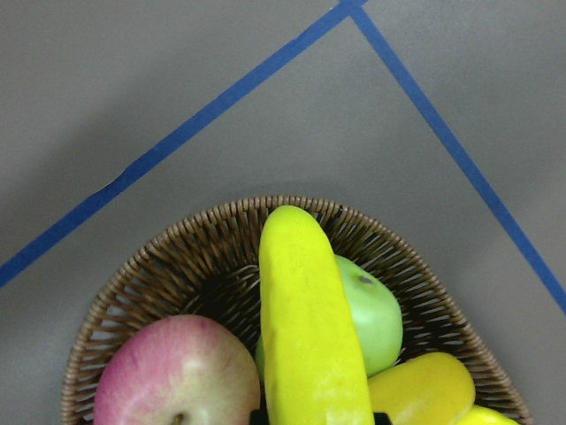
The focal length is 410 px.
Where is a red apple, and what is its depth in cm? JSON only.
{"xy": [183, 371], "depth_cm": 18.6}
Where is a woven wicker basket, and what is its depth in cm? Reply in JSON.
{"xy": [197, 267], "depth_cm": 24.6}
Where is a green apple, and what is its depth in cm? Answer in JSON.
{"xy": [374, 305], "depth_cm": 21.0}
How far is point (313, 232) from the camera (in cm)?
18.1
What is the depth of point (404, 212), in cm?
28.1
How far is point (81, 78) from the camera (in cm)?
25.0
